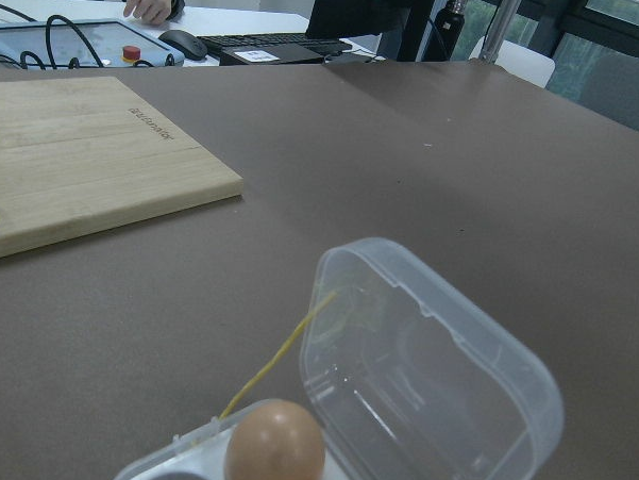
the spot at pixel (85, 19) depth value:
103.0 cm
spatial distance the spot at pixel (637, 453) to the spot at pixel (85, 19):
116.2 cm
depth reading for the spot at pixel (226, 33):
125.9 cm
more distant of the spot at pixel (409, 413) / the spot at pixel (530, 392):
the spot at pixel (409, 413)
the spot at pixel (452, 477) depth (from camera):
26.6 cm
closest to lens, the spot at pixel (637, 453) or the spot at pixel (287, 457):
the spot at pixel (287, 457)
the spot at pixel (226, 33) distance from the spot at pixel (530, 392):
127.9 cm
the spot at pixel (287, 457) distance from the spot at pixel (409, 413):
8.9 cm
